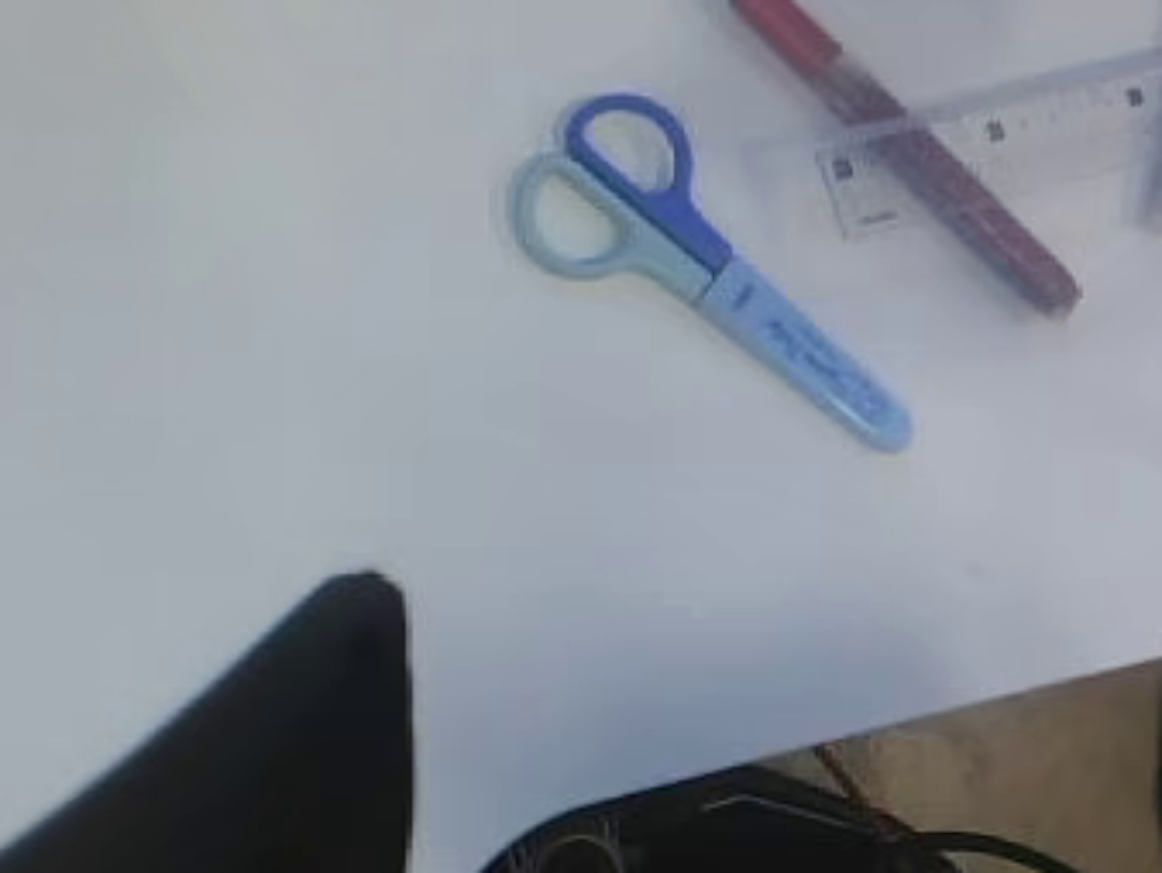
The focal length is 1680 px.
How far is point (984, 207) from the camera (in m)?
0.470
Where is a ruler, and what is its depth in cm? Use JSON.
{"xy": [1091, 118], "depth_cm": 49.6}
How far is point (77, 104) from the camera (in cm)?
39.3
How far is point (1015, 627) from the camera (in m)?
0.451
